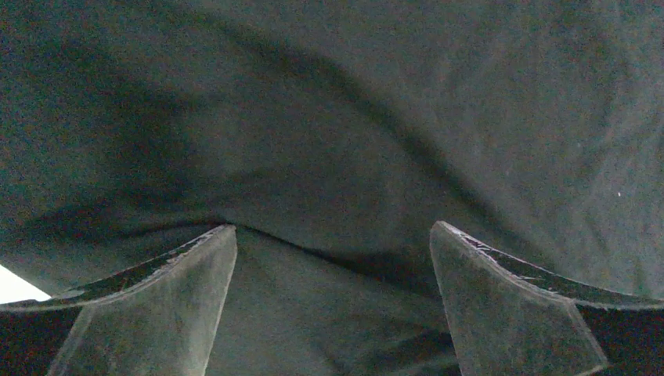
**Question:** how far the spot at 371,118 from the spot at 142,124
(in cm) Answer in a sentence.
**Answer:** The spot at 371,118 and the spot at 142,124 are 10.0 cm apart.

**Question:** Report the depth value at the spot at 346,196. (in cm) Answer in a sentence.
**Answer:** The range from the camera to the spot at 346,196 is 17.0 cm.

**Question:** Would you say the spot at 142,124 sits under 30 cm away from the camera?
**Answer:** yes

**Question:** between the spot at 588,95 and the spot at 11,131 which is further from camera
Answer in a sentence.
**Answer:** When the spot at 588,95 and the spot at 11,131 are compared by camera distance, the farther is the spot at 588,95.

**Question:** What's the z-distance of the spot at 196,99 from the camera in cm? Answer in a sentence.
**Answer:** Along the camera's viewing axis, the spot at 196,99 is 13.7 cm out.

